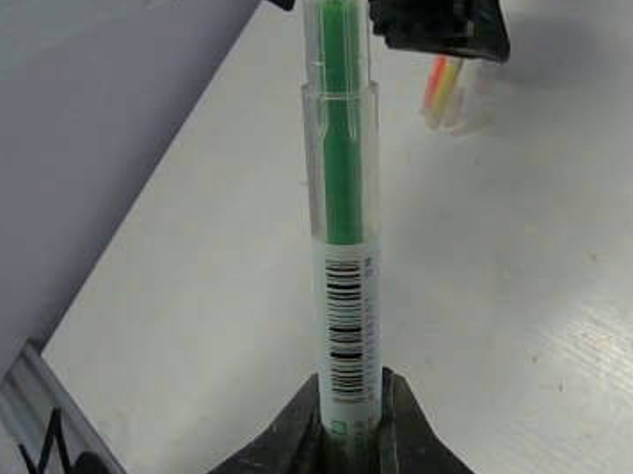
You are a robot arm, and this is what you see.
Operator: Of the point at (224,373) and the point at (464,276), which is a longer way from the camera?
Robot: The point at (224,373).
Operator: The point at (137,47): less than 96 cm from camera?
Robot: Yes.
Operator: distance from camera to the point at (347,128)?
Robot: 9.1 cm.
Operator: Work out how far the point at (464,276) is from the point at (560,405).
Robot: 12.0 cm.
